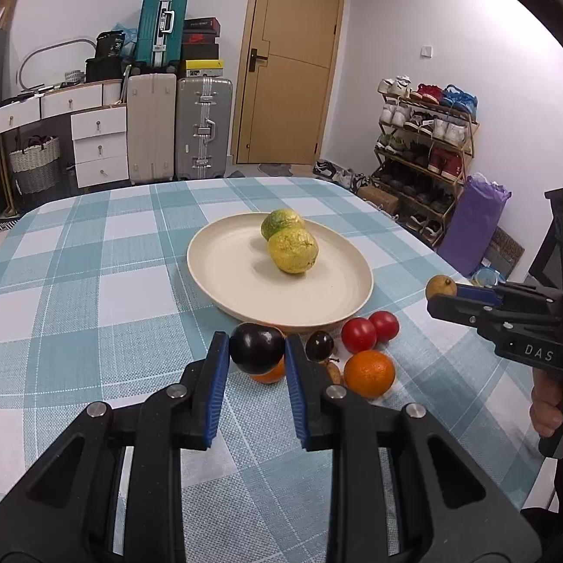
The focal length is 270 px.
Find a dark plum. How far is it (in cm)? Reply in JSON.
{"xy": [257, 355], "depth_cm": 11.6}
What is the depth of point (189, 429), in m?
0.067
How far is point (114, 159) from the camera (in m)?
1.364
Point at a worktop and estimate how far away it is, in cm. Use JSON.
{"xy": [69, 302], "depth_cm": 21.9}
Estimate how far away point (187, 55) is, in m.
1.232
